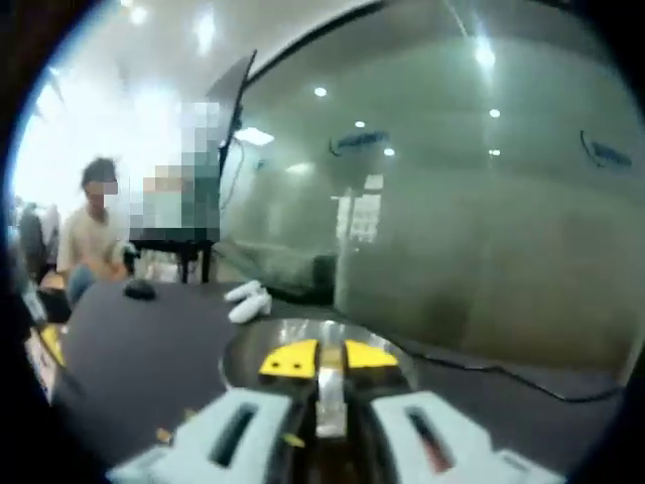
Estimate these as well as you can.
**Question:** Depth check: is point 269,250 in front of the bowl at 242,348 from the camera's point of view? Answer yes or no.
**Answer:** no

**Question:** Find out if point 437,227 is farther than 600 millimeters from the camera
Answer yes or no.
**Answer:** no

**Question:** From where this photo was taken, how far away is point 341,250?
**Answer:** 66.5 centimeters

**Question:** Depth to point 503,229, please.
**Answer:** 34.2 centimeters

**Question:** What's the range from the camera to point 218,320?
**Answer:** 40.0 centimeters

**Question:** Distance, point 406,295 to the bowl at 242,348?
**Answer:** 42.3 centimeters

